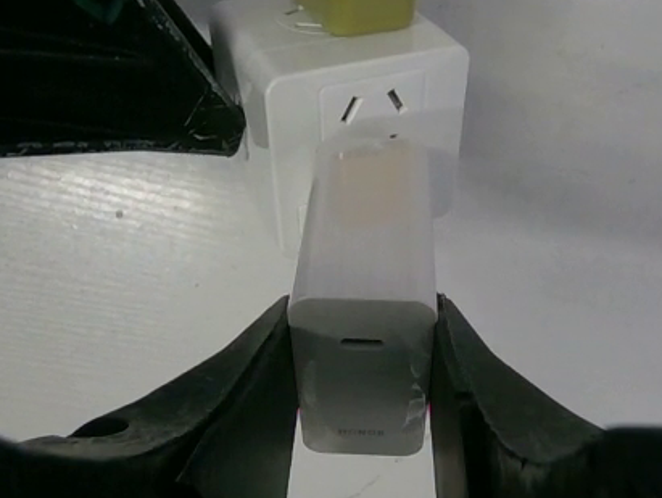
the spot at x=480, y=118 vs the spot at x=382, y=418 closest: The spot at x=382, y=418.
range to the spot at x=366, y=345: 5 in.
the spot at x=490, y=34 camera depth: 10 in.
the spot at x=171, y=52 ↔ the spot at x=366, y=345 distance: 3 in.
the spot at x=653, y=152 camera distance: 10 in.
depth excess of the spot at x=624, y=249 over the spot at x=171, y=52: 5 in.
